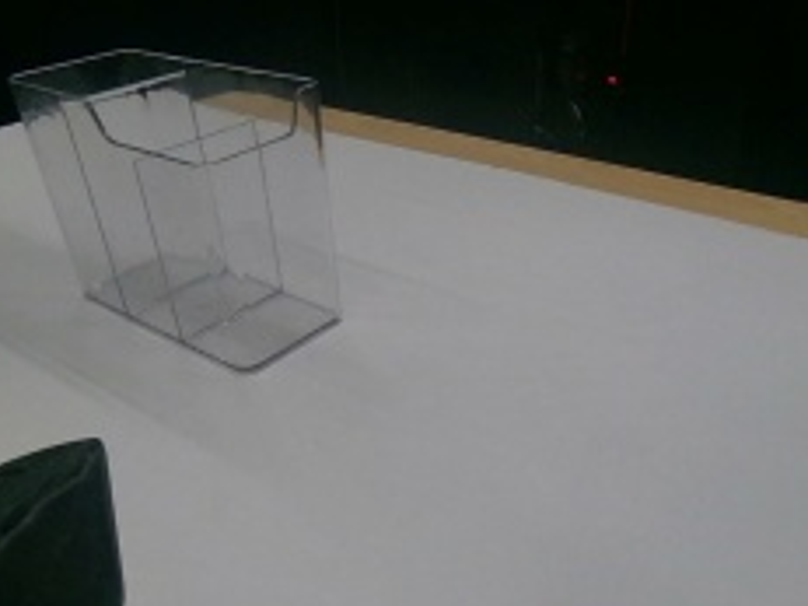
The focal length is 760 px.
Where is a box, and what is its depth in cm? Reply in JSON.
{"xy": [183, 204], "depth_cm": 27.2}
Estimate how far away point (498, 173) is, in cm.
48.6
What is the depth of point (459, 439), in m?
0.272
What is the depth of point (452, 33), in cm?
164.6
